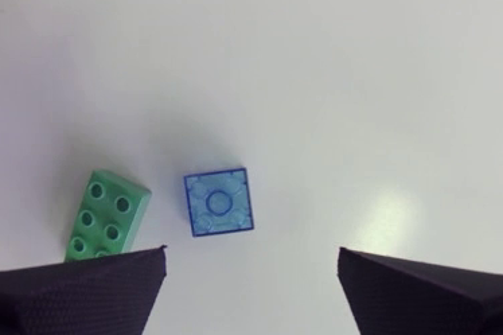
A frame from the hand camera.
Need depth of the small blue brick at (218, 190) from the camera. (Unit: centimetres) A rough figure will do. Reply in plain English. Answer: The small blue brick at (218, 190) sits 15 centimetres from the camera.
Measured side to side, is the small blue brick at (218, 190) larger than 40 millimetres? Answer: No
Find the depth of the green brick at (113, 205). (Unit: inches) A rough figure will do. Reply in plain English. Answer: The estimated depth of the green brick at (113, 205) from the camera is 6 inches.
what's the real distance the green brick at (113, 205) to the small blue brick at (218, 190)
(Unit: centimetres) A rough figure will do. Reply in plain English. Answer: The vector from the green brick at (113, 205) to the small blue brick at (218, 190) has a length of 5 centimetres.
